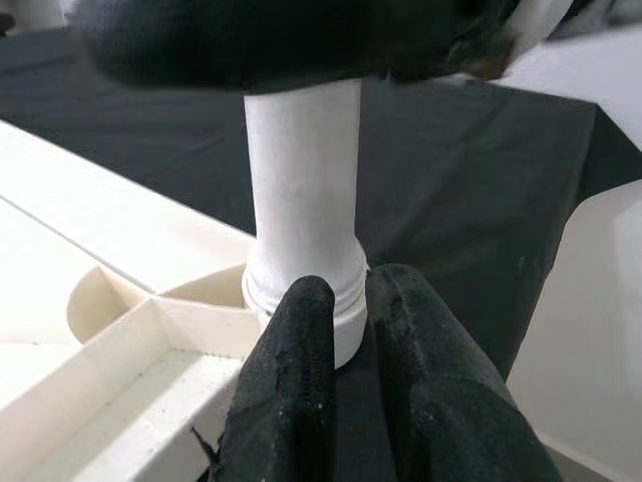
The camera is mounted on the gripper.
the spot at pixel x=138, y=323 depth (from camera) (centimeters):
22.2
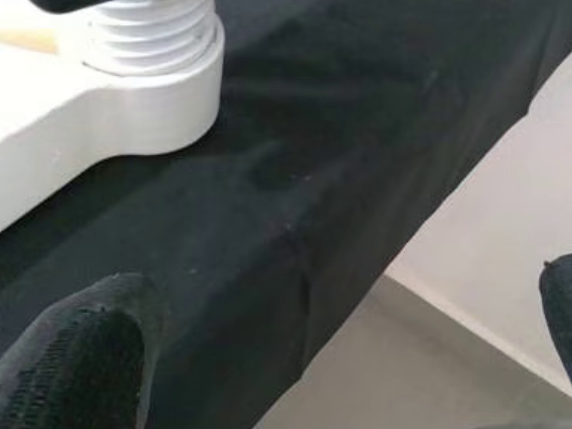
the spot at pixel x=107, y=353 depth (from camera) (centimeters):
7.9
